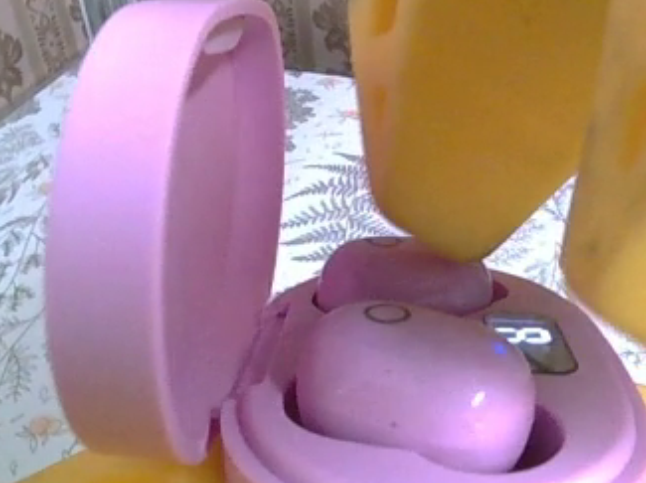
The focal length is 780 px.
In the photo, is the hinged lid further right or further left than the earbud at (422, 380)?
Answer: left
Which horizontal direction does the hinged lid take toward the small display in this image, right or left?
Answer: right
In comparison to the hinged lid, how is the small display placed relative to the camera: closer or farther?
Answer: farther
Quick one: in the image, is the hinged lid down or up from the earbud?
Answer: up
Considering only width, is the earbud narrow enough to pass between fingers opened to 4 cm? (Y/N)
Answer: Y
